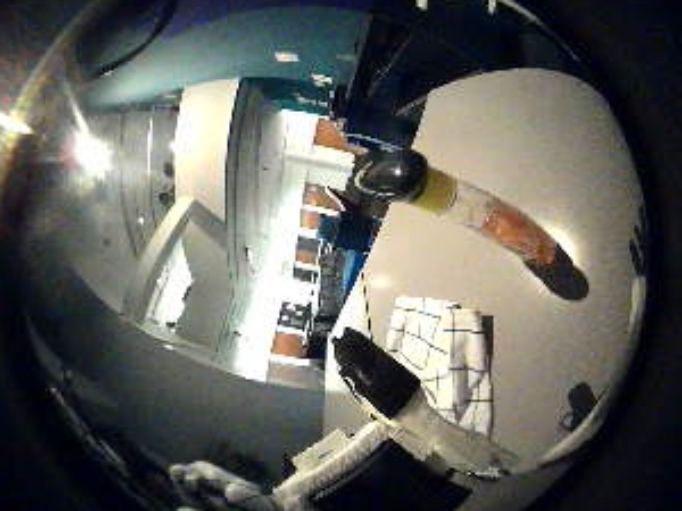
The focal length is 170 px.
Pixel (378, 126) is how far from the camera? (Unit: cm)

~202.3 cm

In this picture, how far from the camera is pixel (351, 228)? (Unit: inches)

~73.6 in

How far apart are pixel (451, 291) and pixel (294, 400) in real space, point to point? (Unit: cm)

~228.7 cm

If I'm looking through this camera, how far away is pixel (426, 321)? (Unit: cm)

~33.1 cm

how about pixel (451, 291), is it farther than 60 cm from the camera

no

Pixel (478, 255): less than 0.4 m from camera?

yes

